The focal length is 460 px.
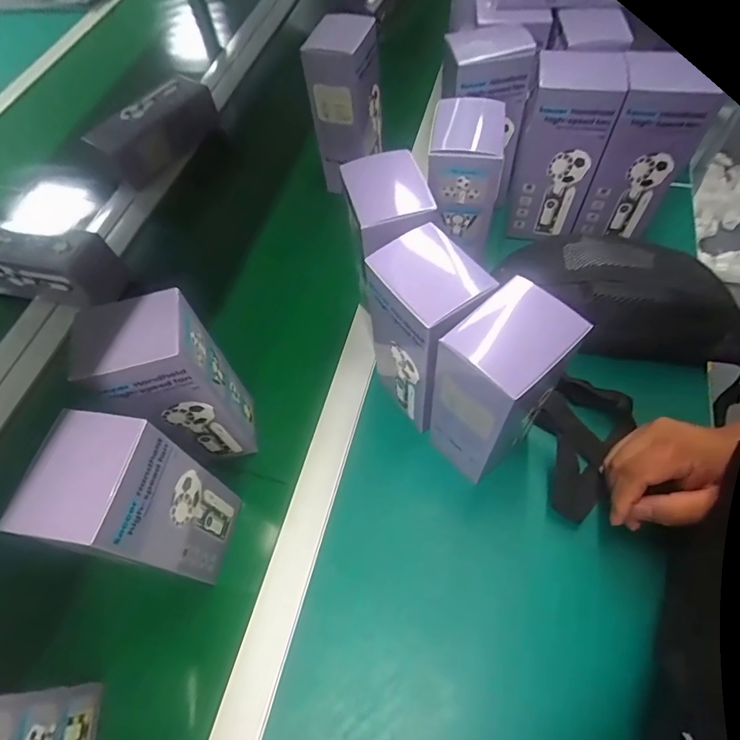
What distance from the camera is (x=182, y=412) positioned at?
388mm

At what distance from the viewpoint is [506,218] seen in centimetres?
57.4

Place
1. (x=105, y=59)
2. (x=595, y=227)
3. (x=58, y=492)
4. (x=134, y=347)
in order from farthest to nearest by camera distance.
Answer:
(x=105, y=59)
(x=595, y=227)
(x=134, y=347)
(x=58, y=492)

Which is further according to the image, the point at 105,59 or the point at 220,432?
the point at 105,59

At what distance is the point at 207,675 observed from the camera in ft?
1.677

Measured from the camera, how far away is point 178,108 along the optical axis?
73.3cm

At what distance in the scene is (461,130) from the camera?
516mm

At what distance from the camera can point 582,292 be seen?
0.450 metres

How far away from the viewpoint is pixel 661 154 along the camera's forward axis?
46.8cm

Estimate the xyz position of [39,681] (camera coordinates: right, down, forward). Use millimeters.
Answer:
(-316, 298, 441)

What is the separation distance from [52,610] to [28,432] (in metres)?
0.188

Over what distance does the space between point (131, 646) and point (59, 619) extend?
78mm

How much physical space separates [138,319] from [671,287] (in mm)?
475

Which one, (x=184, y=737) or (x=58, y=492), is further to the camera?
(x=184, y=737)

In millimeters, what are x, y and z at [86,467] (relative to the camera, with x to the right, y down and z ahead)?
(-179, 61, 290)

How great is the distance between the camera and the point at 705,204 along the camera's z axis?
4.931 ft

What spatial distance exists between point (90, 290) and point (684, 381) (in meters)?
0.691

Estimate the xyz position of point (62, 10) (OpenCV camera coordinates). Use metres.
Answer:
(-0.724, -0.845, 1.084)

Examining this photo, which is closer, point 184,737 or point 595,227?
point 184,737

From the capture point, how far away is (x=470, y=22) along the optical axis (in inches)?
22.14

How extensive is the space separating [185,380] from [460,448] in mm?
235

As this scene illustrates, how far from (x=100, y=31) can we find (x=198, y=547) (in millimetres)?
1268

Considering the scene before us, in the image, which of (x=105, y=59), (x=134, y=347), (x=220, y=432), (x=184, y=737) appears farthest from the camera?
(x=105, y=59)
